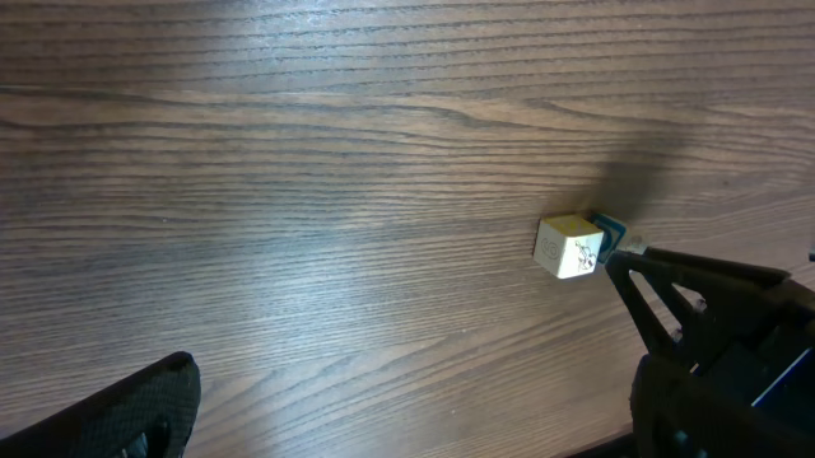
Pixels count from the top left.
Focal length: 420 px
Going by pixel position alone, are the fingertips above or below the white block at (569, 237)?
below
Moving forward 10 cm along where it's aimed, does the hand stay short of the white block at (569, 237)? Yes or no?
yes
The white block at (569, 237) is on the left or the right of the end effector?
right
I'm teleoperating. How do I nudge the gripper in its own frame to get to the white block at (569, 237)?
right 10.0 cm; down 4.4 cm; forward 15.7 cm
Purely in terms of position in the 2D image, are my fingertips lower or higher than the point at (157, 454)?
higher
